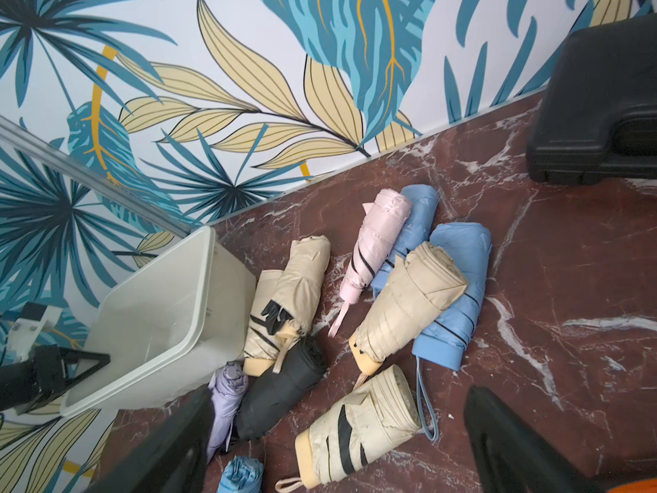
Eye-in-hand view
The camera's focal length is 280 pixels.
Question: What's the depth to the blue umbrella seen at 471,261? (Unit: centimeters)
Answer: around 31.2cm

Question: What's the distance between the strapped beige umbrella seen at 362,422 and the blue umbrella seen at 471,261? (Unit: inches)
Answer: around 8.1in

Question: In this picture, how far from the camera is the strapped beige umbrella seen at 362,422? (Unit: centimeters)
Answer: around 29.9cm

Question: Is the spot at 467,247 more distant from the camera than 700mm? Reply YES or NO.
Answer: NO

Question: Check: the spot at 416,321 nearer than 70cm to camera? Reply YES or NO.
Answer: YES

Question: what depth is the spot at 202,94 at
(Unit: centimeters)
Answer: around 52.8cm

